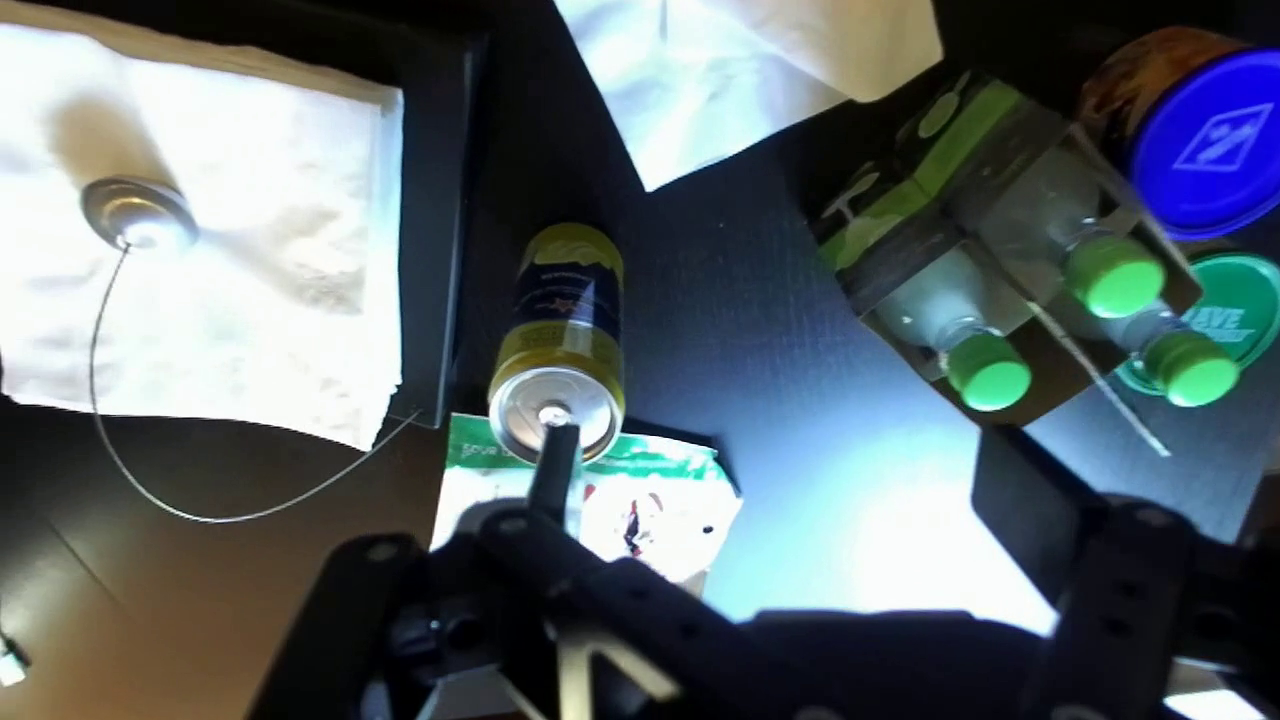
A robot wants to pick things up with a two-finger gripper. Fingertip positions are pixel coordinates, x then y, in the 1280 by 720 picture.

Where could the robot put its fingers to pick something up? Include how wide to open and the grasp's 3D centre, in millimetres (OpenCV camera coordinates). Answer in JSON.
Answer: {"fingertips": [[473, 362], [646, 381]], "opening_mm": 77, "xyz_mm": [-37, 3, 326]}

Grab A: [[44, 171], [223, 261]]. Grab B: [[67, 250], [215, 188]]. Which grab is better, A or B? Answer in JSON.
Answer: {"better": "B", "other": "slips"}

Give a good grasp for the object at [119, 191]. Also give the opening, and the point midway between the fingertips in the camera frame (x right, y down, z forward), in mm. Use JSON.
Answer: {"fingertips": [[52, 226], [222, 209]], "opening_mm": 71, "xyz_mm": [-209, -60, 302]}

